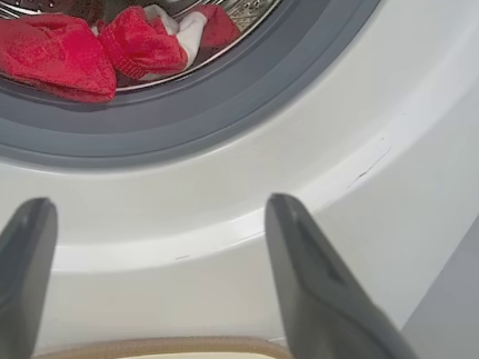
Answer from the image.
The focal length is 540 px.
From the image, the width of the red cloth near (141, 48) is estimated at 4.3 centimeters.
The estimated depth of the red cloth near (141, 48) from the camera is 37.0 centimeters.
